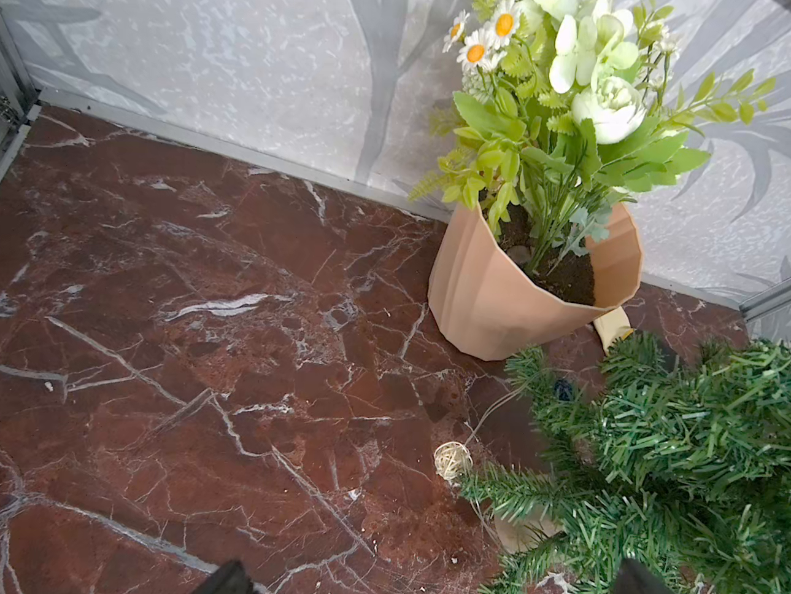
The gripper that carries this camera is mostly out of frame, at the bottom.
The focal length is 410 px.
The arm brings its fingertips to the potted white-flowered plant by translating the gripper 3.9 inches to the right, 3.5 inches up and 10.0 inches forward.
